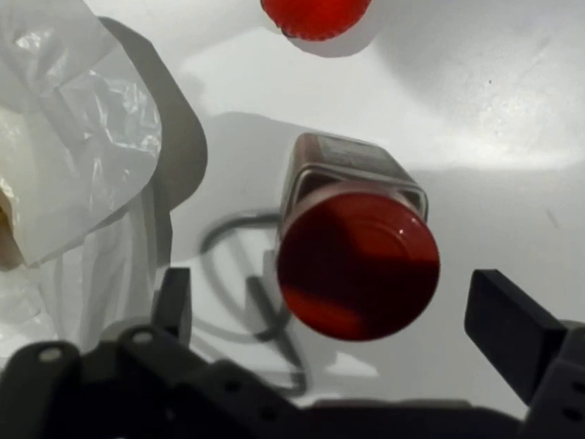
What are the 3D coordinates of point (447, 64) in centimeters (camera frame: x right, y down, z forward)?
(6.5, -6.6, 22.8)

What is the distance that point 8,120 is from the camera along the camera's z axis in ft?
0.717

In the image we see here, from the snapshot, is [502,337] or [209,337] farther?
[209,337]

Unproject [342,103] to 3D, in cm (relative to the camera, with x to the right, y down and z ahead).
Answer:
(2.2, -5.2, 23.4)

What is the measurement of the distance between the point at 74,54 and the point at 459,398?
24.6cm

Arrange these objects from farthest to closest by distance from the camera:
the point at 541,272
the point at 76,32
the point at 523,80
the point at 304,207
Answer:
the point at 541,272
the point at 523,80
the point at 76,32
the point at 304,207

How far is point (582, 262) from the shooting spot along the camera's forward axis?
255 millimetres

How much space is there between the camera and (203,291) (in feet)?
0.865

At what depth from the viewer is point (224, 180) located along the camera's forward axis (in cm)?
24.5

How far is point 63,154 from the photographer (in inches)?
8.27

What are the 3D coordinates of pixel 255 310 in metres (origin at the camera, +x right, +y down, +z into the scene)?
(-0.019, 0.047, 0.267)

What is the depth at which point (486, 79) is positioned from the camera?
0.230 m

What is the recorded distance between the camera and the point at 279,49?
227mm

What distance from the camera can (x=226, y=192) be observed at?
0.247 m

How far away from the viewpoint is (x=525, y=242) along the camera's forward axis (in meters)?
0.252

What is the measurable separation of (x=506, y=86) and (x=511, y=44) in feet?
0.055

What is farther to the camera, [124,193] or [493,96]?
[493,96]

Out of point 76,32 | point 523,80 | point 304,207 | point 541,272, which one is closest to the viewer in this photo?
point 304,207

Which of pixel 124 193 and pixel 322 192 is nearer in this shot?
pixel 322 192

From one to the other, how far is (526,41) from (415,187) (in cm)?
10.5

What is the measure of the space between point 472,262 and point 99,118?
18.1 cm

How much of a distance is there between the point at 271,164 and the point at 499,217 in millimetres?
107
